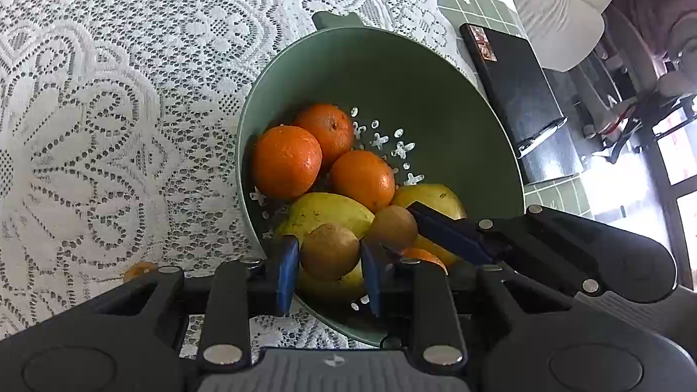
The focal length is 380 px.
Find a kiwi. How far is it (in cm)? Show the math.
Position in the image: (329, 251)
Edge pixels: (330, 223), (330, 281)
Apparent size = 281 − 223 = 58 px
Physical size ≈ 2.4 cm
Depth = focal length × physical size ÷ apparent size = 380 × 2.4 ÷ 58 = 15.7 cm
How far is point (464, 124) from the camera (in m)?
0.278
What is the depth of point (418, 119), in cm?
29.6
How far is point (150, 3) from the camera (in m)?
0.270
